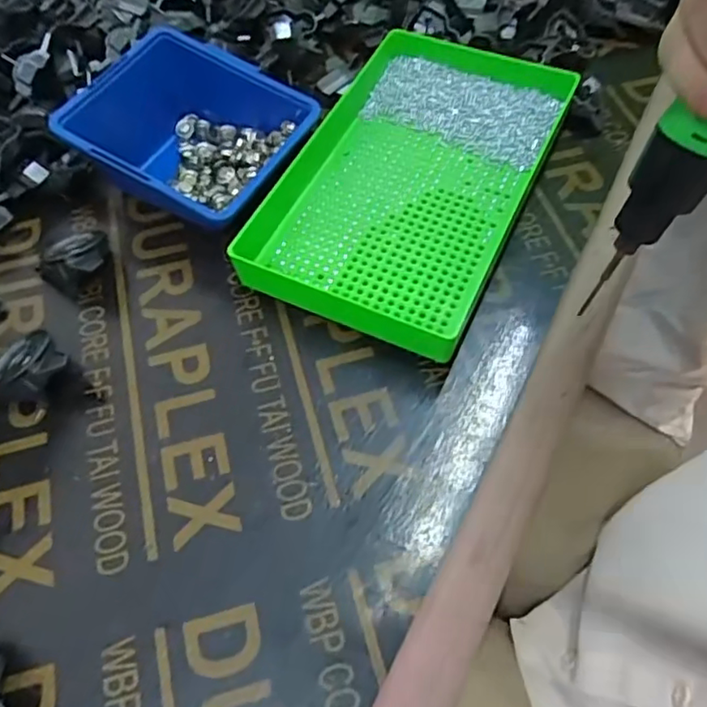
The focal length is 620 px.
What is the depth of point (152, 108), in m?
0.397
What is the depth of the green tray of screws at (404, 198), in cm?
41.8
